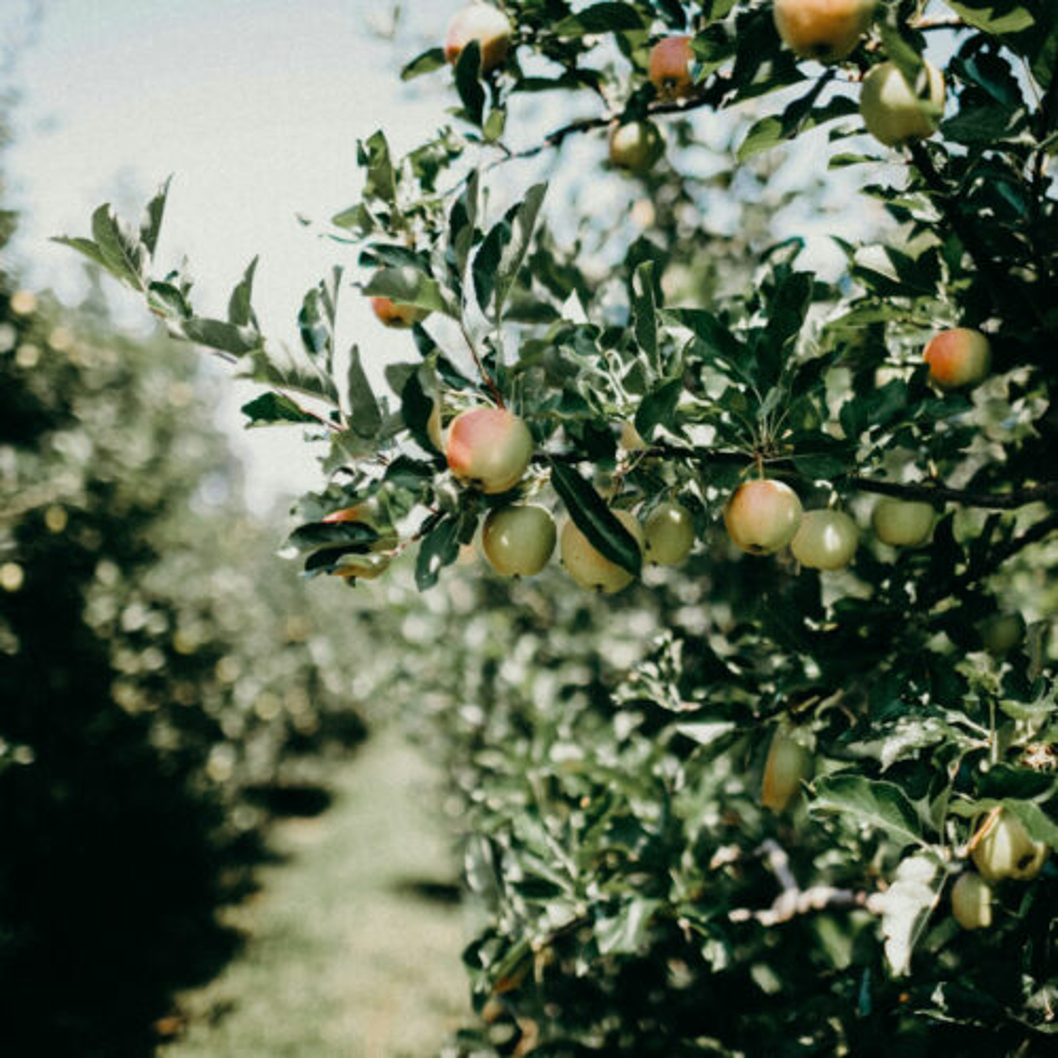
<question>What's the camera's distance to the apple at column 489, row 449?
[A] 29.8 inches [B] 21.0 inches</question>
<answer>[A] 29.8 inches</answer>
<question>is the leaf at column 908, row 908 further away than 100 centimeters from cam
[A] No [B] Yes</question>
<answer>[A] No</answer>
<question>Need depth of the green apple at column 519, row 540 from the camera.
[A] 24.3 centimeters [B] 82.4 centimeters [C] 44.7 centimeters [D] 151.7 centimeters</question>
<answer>[B] 82.4 centimeters</answer>
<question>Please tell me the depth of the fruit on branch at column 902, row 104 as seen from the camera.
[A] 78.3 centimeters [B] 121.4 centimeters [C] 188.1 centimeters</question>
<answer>[A] 78.3 centimeters</answer>
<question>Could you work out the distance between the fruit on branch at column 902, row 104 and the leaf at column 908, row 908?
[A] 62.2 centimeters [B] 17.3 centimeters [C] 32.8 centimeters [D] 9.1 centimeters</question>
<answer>[A] 62.2 centimeters</answer>
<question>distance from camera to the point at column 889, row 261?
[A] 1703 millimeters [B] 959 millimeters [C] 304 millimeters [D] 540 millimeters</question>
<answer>[B] 959 millimeters</answer>
